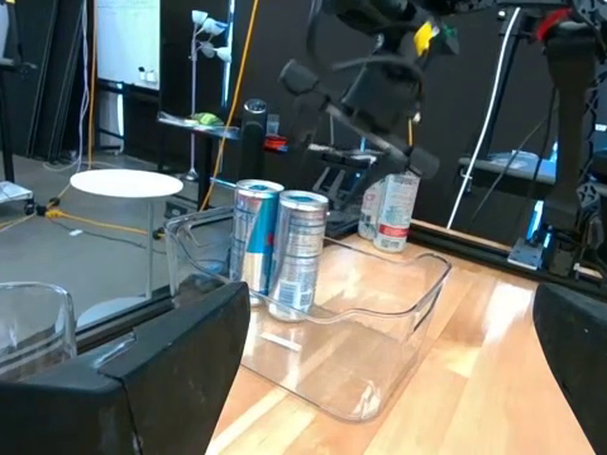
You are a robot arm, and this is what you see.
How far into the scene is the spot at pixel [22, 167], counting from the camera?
3.905 m
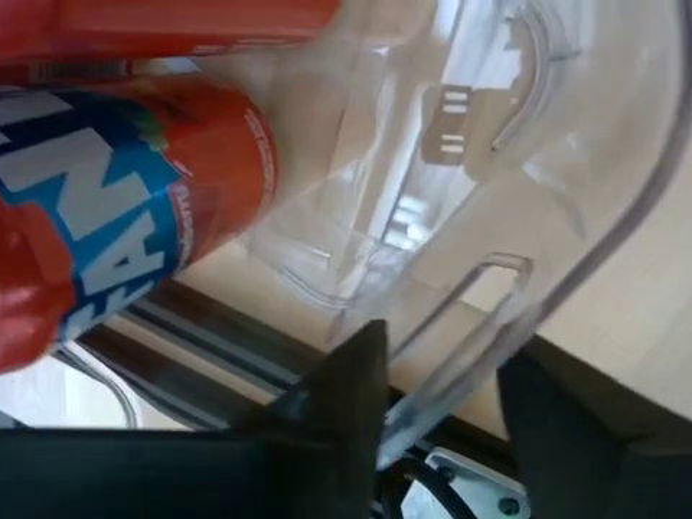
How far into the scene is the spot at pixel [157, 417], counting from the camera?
0.291 m
